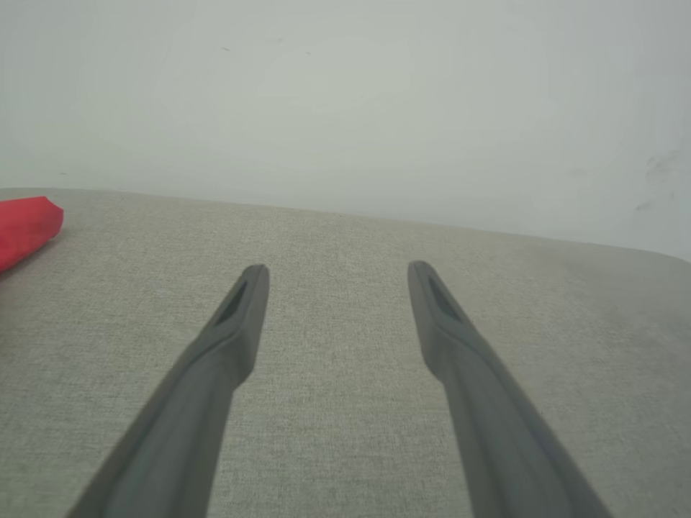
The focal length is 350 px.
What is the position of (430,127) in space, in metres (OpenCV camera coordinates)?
(0.144, -0.224, 0.589)

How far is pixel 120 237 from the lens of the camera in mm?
341

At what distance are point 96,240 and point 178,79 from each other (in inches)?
12.43

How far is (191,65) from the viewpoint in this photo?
0.510m

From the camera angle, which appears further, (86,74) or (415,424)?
(86,74)

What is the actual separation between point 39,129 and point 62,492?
1.977 feet

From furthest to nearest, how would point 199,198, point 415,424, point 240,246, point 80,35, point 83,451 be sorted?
1. point 199,198
2. point 80,35
3. point 240,246
4. point 415,424
5. point 83,451

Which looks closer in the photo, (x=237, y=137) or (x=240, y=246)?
(x=240, y=246)

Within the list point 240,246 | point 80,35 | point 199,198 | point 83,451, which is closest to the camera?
point 83,451

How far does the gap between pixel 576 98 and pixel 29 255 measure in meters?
0.776

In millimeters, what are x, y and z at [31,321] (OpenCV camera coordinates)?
(-216, 44, 241)

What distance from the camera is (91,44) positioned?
1.591ft

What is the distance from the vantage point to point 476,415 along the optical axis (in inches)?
2.47

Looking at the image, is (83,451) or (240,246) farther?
(240,246)

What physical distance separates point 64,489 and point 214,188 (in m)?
0.517

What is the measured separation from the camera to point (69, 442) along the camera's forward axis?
18.4 cm

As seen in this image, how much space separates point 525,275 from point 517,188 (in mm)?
343

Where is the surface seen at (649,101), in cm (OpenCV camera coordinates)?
(55.1, -28.5, 59.5)

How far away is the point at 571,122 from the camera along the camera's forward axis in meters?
0.605

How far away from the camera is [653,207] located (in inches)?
28.36

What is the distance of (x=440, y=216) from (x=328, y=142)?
260 millimetres

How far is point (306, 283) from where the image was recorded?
318 millimetres

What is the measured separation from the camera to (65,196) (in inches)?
16.20
